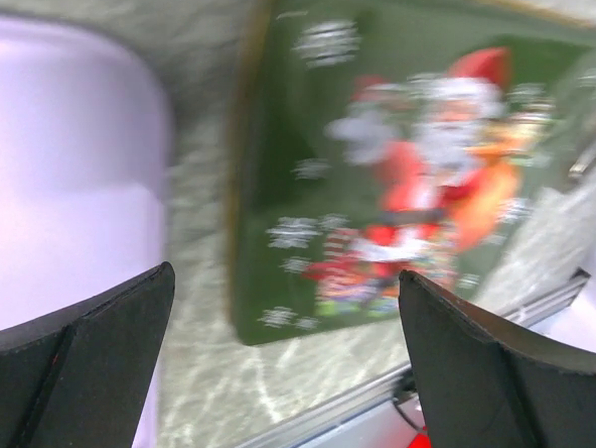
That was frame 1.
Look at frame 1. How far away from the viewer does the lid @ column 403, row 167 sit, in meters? 0.168
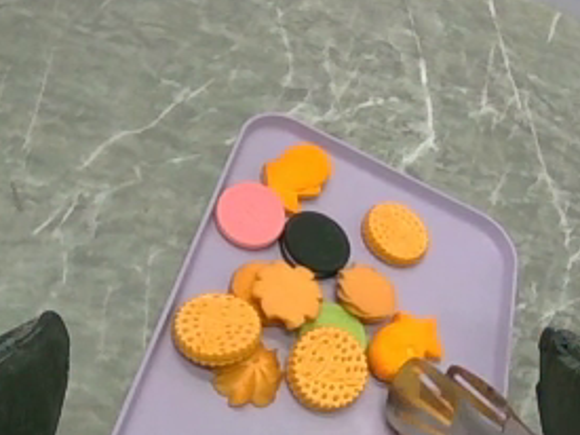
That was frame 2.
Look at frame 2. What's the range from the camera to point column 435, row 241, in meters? 0.585
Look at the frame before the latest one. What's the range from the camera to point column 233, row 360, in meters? 0.296
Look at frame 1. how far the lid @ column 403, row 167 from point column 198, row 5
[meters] 0.103
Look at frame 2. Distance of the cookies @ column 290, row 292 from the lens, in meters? 0.483
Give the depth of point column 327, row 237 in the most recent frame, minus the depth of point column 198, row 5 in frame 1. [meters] 0.380
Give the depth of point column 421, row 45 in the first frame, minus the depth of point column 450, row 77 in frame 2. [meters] -0.573
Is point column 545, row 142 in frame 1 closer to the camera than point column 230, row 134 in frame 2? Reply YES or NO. YES
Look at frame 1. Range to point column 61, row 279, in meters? 0.184
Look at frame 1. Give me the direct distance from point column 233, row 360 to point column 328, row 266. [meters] 0.150
